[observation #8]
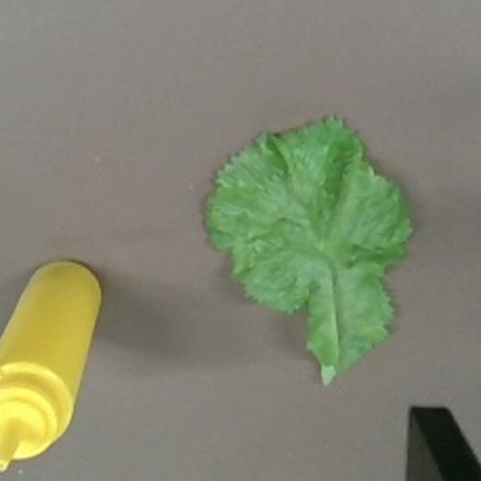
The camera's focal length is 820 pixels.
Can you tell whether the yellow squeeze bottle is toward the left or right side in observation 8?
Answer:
left
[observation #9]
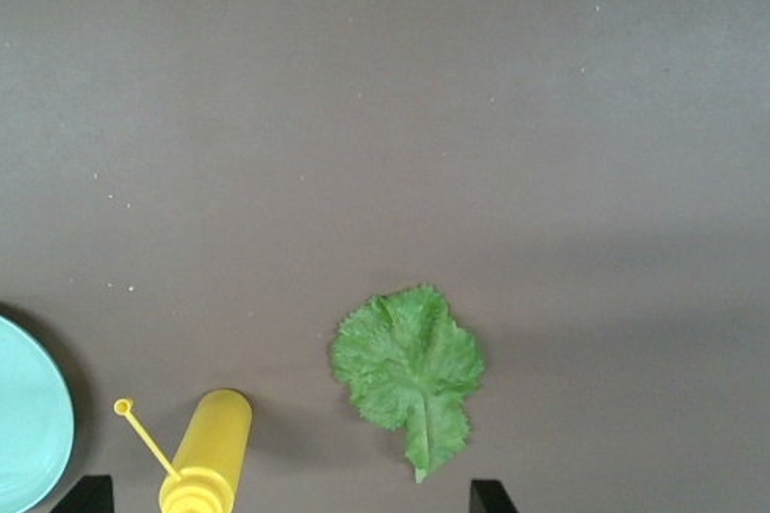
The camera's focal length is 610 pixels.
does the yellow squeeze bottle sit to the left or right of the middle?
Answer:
left
